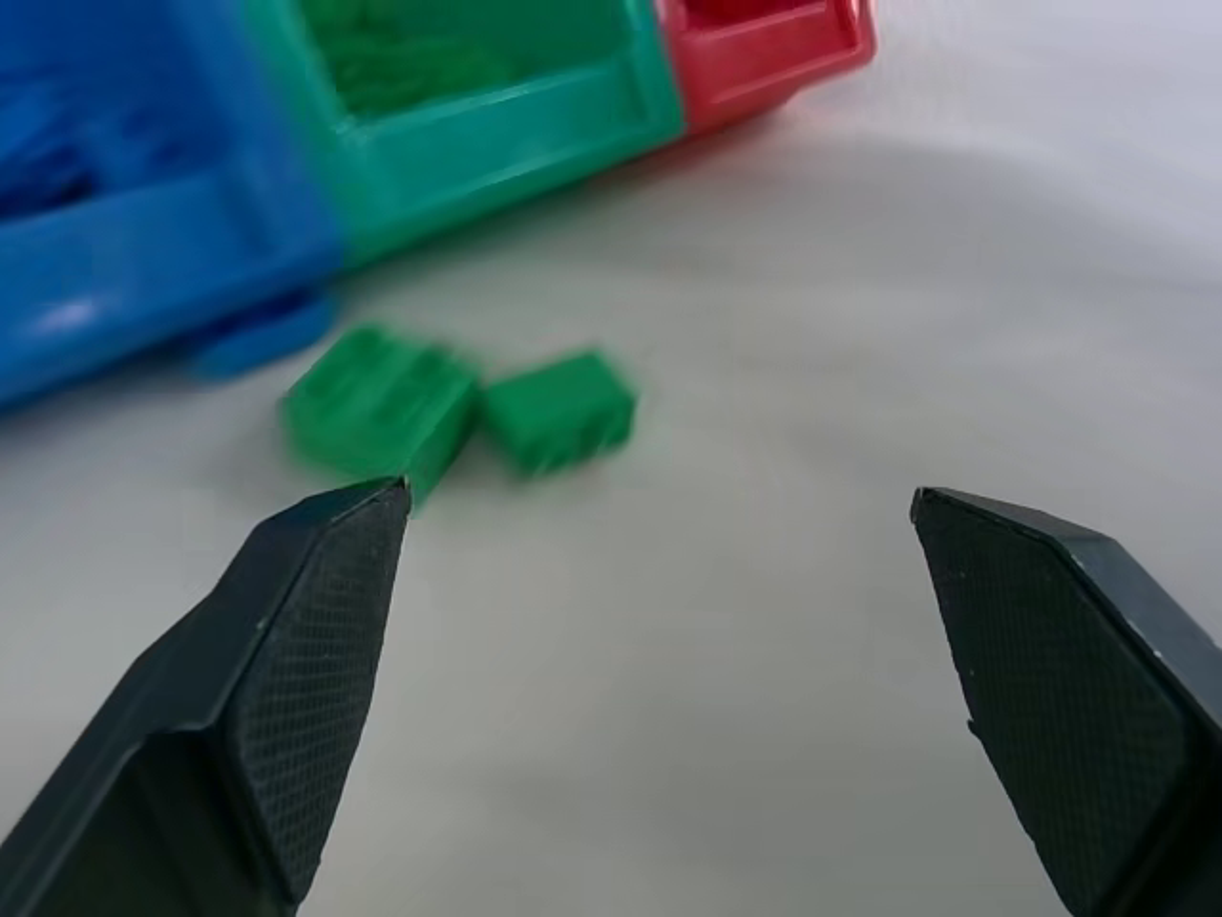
width across the small green block at pixel x=558, y=415	0.032 meters.
measured depth of the blue block at pixel x=163, y=209	0.148 meters.
